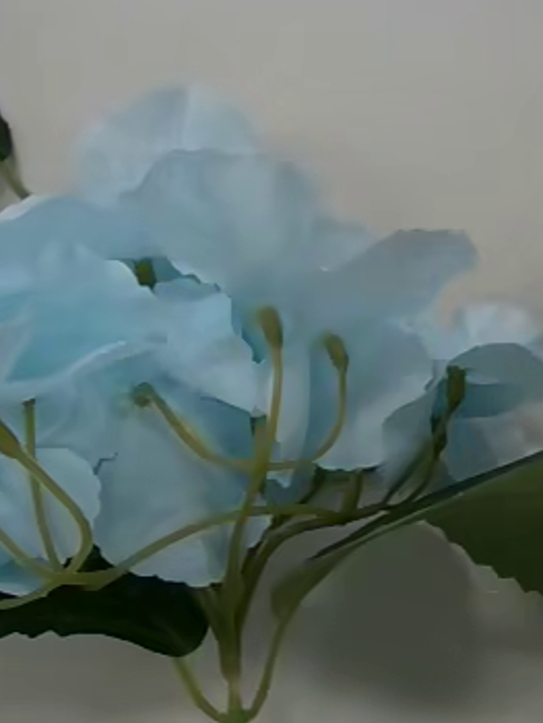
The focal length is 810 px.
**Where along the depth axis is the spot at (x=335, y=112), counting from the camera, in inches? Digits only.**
10.1

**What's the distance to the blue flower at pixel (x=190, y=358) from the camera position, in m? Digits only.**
0.149

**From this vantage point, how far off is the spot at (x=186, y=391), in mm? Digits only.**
155

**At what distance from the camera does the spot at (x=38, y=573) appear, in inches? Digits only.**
5.6

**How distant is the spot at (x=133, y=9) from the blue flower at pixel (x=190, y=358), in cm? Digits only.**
17.0

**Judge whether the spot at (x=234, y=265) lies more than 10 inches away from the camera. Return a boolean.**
false

